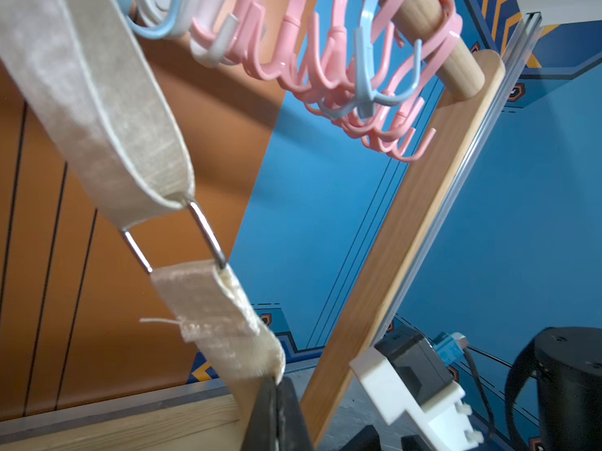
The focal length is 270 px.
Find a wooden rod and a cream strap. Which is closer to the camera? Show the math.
Wooden rod: at (456, 120), depth ~ 28.5 cm
Cream strap: at (64, 43), depth ~ 6.5 cm
Comparison: 6.5 < 28.5
Answer: cream strap
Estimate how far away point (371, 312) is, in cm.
33.2
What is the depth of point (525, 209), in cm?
64.9
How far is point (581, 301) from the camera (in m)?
0.563
